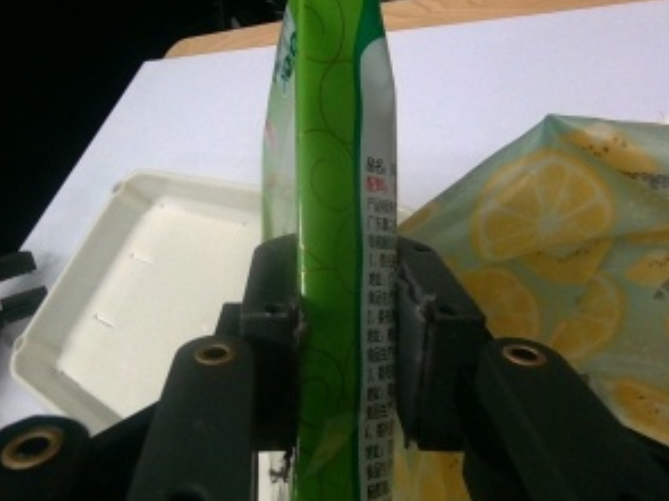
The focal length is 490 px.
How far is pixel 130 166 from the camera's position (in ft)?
1.765

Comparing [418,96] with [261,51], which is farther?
[261,51]

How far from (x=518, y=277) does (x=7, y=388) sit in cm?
46.7

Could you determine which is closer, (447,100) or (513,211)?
(513,211)

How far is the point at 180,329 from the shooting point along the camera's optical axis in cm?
37.8

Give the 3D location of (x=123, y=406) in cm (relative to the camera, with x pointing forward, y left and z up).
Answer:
(36.4, 16.3, -12.1)

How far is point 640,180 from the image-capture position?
0.514ft

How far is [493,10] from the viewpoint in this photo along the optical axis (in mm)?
412

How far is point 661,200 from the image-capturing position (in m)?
0.170

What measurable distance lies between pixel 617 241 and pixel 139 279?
14.24 inches

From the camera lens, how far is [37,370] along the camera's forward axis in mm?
406

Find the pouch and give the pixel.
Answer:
[334,211]

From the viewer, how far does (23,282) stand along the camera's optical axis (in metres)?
0.523

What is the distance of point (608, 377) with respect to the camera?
224 millimetres

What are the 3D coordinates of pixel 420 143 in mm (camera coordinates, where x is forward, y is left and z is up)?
(365, -61, 77)

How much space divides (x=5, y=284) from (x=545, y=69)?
1.910ft

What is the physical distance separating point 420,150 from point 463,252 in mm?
194

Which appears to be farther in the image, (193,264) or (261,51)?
(261,51)
